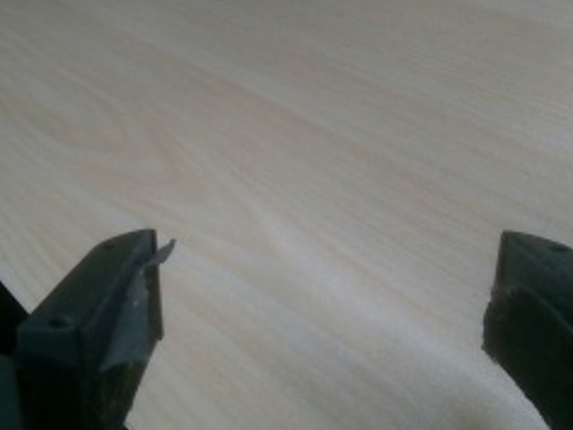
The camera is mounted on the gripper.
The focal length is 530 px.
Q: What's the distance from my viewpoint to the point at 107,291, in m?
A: Maybe 0.074m.
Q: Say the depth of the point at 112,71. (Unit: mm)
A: It's roughly 226mm from the lens.
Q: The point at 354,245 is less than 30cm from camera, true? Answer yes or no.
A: Yes.
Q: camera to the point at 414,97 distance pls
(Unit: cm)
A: 18.2cm or so.
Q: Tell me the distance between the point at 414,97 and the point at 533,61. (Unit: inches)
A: I get 1.6in.
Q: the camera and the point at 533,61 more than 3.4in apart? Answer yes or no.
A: Yes.
